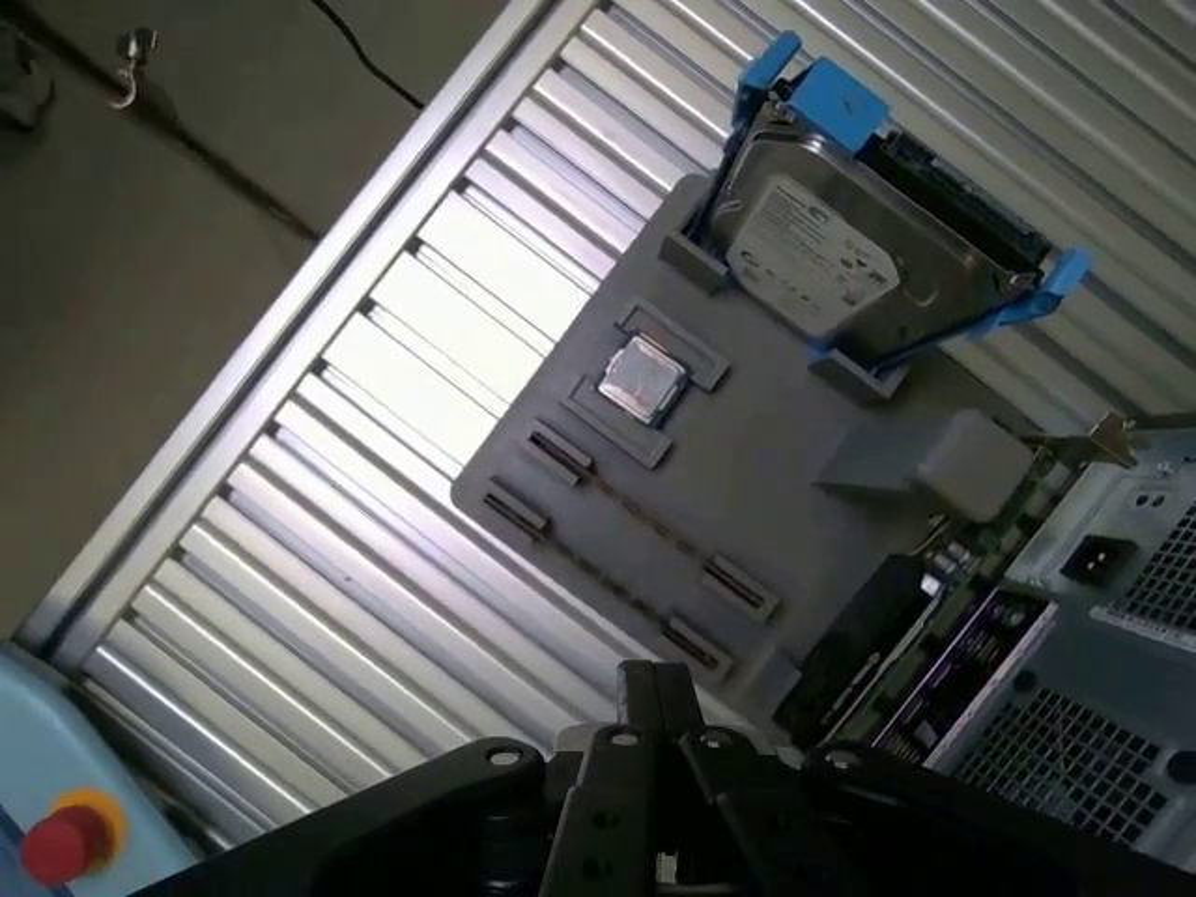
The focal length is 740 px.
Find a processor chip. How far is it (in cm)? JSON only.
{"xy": [641, 382], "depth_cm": 35.5}
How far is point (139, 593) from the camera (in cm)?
37.4
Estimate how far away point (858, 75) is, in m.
0.378
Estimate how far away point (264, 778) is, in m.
0.372
